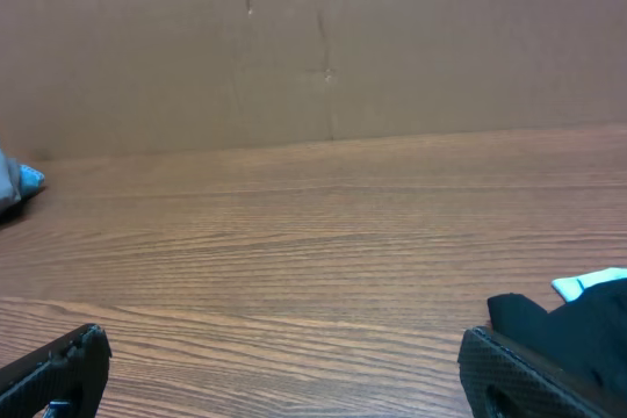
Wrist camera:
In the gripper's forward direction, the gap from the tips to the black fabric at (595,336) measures 11.9cm.
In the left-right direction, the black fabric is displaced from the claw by 20.5cm right.
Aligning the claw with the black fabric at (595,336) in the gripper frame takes 20.5cm right and 10.9cm down.
